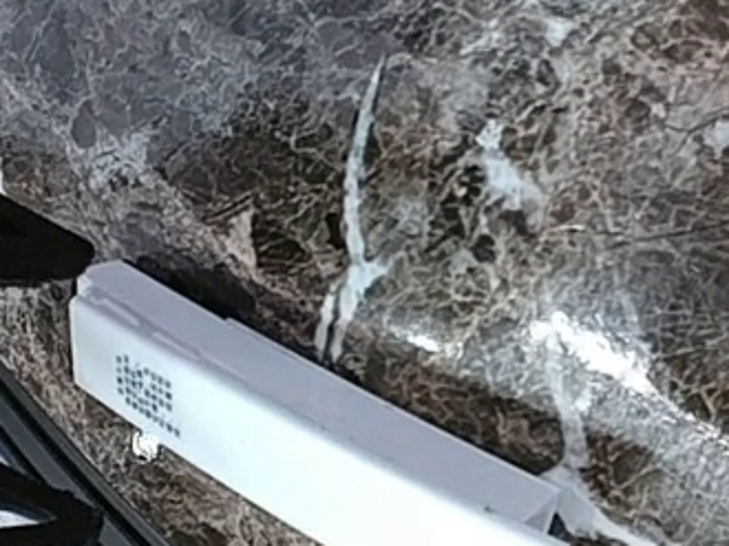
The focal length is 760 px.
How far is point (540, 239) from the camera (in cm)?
14.6
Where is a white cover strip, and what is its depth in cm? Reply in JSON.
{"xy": [414, 502], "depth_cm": 13.9}
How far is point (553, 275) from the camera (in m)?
0.146
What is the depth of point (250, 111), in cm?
18.1
